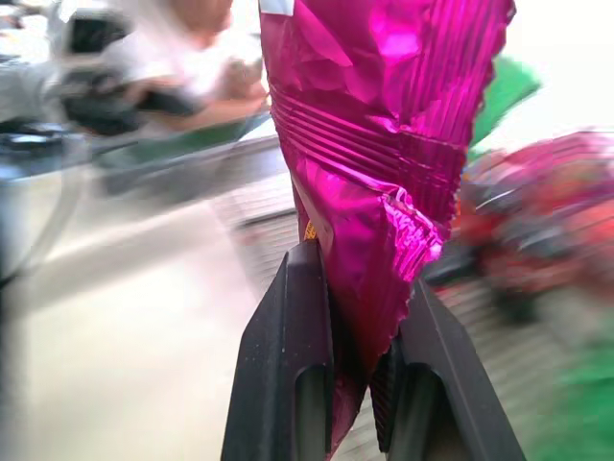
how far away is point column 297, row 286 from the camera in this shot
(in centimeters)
Its depth is about 6.6 cm.
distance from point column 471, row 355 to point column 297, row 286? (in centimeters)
Looks like 3.2 cm.
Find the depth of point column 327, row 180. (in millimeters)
66 mm, roughly.
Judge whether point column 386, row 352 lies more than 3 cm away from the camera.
yes
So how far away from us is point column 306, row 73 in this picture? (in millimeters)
It's 65 mm away.
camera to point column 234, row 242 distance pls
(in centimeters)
Estimated at 52.0 cm.
